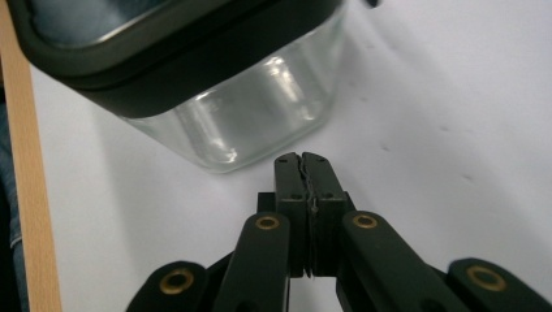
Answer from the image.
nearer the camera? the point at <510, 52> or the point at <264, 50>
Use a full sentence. Between the point at <510, 52> and the point at <264, 50>, the one more in the foreground is the point at <264, 50>.
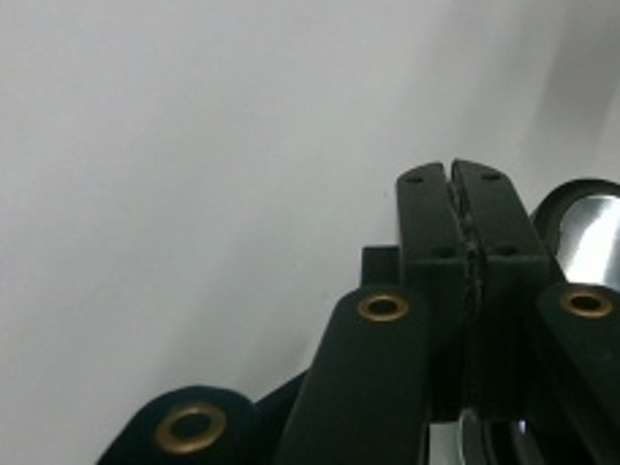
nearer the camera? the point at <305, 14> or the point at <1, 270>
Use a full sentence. Between the point at <305, 14> and the point at <1, 270>, the one more in the foreground is the point at <1, 270>.
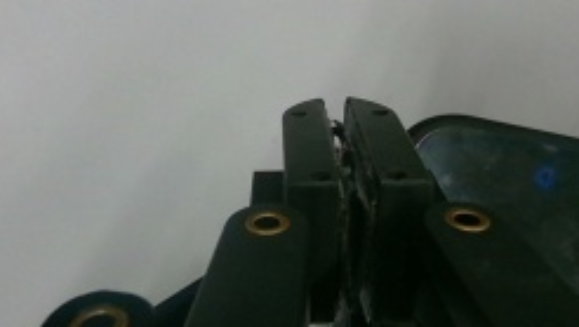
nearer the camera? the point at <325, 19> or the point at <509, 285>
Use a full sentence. Between the point at <325, 19> and the point at <509, 285>, the one more in the foreground is the point at <509, 285>.
